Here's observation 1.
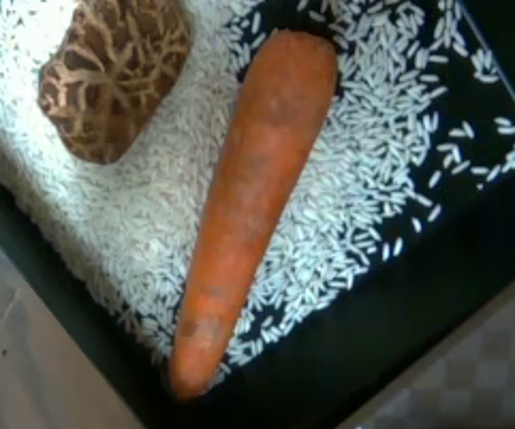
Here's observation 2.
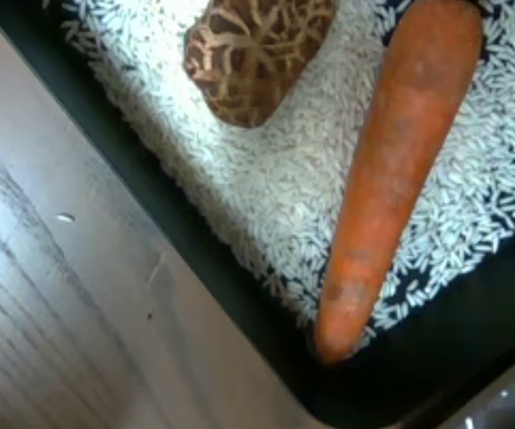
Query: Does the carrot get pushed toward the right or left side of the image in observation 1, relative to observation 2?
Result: left
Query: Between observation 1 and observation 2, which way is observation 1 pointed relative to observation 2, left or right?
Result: right
